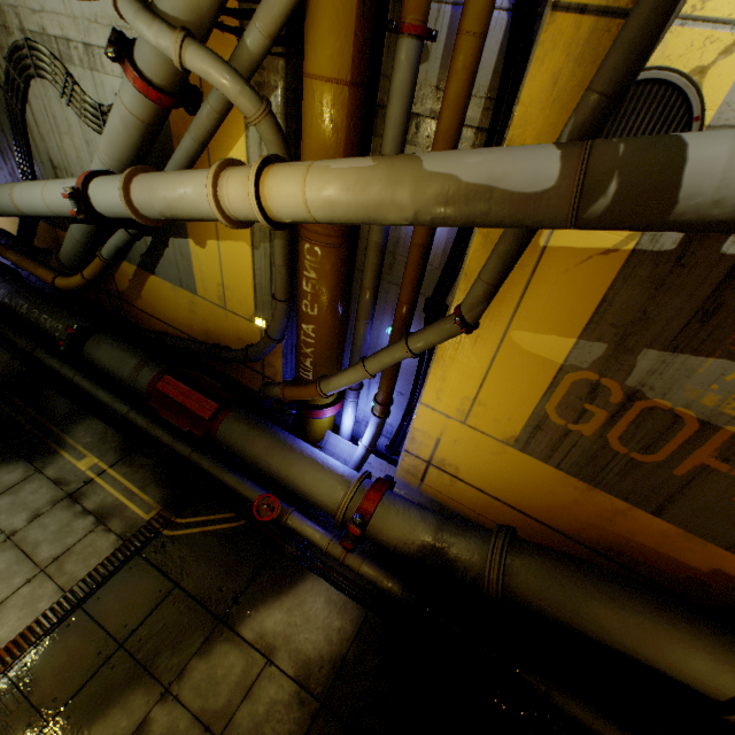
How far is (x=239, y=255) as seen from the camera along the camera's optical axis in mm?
5461

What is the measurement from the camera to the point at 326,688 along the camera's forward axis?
13.7 feet

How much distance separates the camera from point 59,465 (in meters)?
5.75

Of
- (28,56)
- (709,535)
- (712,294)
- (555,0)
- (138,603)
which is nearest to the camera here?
(555,0)

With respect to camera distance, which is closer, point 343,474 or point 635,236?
point 635,236

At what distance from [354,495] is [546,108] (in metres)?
4.81

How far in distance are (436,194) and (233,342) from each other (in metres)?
5.10

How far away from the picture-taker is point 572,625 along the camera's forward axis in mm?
3973

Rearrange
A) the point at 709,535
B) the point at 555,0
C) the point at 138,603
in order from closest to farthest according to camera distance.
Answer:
the point at 555,0 → the point at 709,535 → the point at 138,603

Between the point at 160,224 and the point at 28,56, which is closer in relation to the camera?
the point at 160,224

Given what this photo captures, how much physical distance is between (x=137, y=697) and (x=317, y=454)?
326 centimetres

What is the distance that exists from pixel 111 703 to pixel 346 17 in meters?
6.97

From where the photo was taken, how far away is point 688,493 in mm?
3939

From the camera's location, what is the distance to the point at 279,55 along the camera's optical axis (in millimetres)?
3705

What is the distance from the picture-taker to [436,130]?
3.45m

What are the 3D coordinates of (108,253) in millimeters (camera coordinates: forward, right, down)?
(5883, -4146, -1829)

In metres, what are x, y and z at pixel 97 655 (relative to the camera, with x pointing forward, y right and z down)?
(4.11, -3.02, 3.21)

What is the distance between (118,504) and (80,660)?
190 centimetres

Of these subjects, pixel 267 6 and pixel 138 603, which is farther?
pixel 138 603

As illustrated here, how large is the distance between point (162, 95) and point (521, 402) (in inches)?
206

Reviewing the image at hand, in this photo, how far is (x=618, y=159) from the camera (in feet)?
6.58

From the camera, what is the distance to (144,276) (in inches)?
275

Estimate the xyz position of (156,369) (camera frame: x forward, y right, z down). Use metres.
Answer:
(6.58, -3.77, 0.03)
